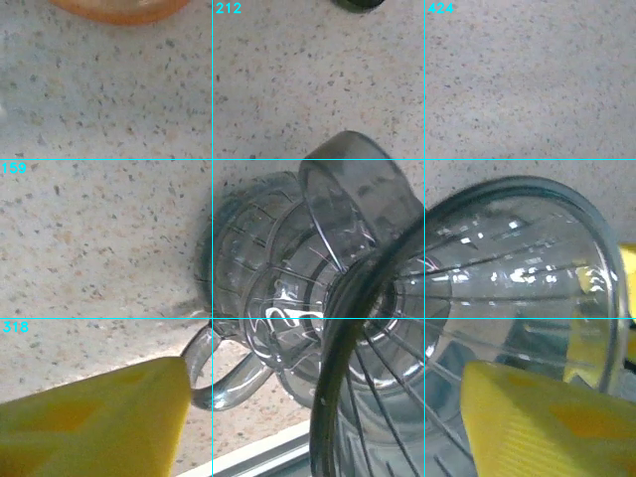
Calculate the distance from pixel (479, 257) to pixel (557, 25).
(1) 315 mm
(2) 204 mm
1
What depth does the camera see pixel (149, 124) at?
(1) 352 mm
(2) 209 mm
2
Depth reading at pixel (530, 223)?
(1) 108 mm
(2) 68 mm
1
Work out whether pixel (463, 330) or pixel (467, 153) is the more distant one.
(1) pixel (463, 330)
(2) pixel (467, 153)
2
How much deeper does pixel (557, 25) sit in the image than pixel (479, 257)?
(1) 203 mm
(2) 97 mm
1
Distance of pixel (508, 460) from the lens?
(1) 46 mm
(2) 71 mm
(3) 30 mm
2
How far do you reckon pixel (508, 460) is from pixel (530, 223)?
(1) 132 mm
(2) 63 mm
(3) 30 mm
2
